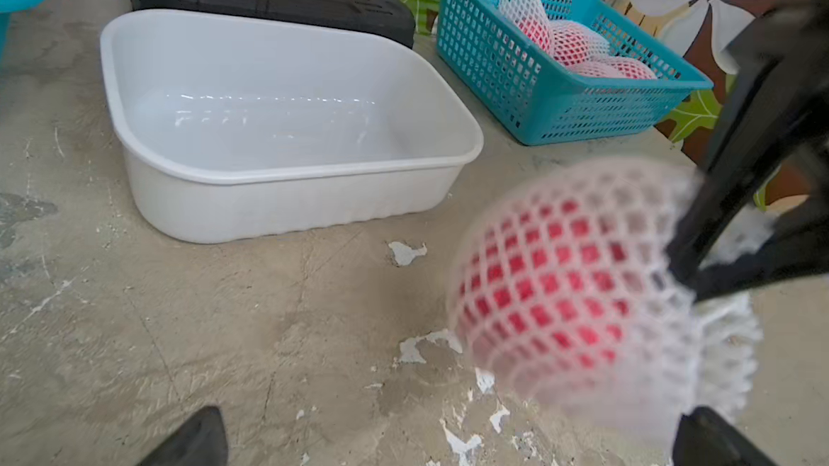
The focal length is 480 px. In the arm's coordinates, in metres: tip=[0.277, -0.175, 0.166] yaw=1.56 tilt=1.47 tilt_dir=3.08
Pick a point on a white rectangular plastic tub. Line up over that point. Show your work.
White rectangular plastic tub: pixel (281, 128)
Going straight down, the gripper lands: below the image
Offset right in the image ~ -0.092 m
Offset up in the image ~ 0.285 m
Image right, in the arm's axes = (cos(yaw), sin(yaw)) = (cos(1.56), sin(1.56)) = (0.011, 1.000)
Image up, in the arm's axes = (-sin(yaw), cos(yaw)) = (-1.000, 0.011)
Move = offset right * image right + offset up * image up = -0.092 * (0.011, 1.000) + 0.285 * (-1.000, 0.011) = (-0.286, -0.089) m
Goal = tip + move = (0.277, -0.175) + (-0.286, -0.089) = (-0.009, -0.264) m
Distance to move = sqrt((-0.286)**2 + (-0.089)**2) = 0.300 m
Lined up already (within 0.02 m)? 0.300 >= 0.02, so no
